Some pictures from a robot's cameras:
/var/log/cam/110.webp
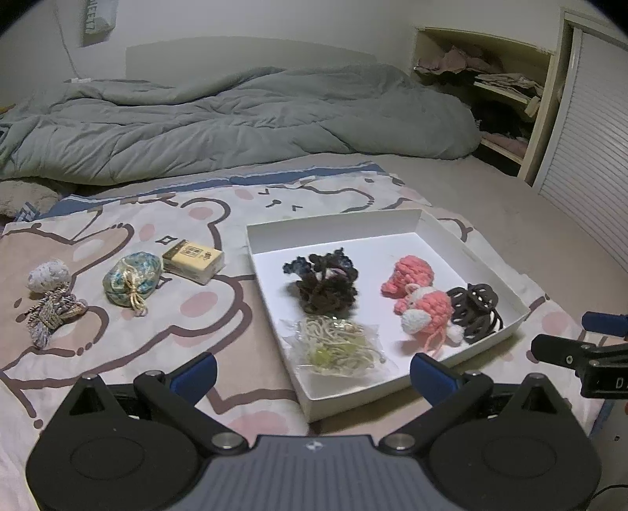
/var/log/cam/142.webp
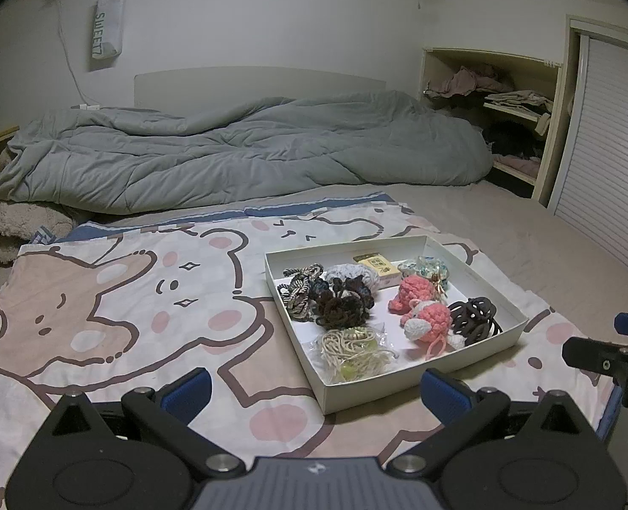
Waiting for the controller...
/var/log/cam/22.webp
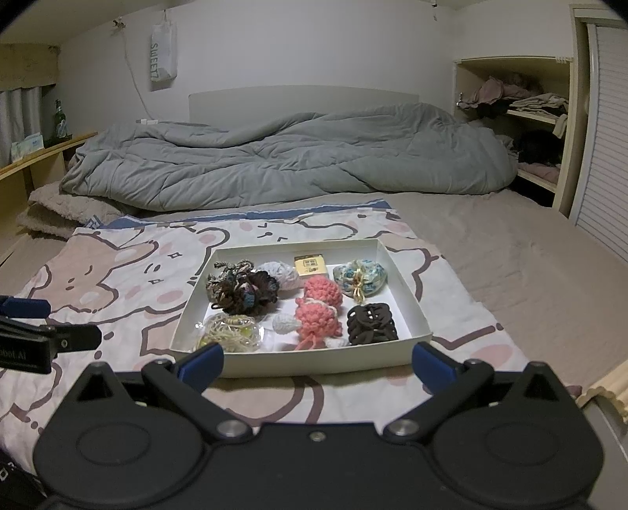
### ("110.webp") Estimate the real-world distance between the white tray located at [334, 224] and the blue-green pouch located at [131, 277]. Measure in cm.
29.7 cm.

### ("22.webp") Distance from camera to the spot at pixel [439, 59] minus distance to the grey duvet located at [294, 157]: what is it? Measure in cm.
22.1 cm.

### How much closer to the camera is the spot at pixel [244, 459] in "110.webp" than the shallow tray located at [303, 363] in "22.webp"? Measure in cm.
26.0 cm.

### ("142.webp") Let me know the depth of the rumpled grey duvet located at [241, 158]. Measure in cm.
87.0 cm.

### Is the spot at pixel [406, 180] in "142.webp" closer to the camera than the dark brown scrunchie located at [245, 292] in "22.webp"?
No.

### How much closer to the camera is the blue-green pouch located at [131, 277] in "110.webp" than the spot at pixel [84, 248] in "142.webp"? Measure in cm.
21.8 cm.

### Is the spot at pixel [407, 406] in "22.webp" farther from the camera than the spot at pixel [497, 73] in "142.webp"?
No.

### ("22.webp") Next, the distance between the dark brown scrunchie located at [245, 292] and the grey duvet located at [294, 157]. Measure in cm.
69.0 cm.

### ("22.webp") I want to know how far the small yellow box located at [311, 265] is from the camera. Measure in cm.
50.2 cm.

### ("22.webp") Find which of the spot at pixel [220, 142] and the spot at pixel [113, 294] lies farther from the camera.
The spot at pixel [220, 142].

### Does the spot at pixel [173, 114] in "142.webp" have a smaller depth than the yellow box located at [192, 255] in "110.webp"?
No.

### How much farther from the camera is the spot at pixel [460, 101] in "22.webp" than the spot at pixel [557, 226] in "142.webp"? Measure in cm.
38.1 cm.

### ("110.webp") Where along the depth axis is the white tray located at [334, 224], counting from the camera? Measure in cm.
44.0 cm.

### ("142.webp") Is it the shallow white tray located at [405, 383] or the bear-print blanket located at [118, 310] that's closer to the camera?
The shallow white tray.

